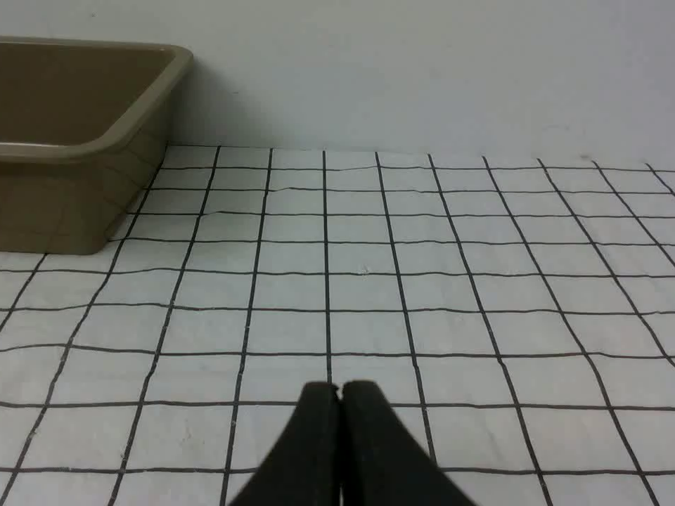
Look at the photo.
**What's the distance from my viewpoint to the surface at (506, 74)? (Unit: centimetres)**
around 55.1 cm

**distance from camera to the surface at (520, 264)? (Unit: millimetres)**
around 446 mm

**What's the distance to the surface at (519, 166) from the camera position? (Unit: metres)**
around 0.577 m

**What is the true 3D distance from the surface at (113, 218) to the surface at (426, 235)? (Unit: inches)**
around 8.9 in

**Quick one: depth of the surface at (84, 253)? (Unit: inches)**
around 17.0 in

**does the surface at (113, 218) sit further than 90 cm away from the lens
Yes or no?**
no

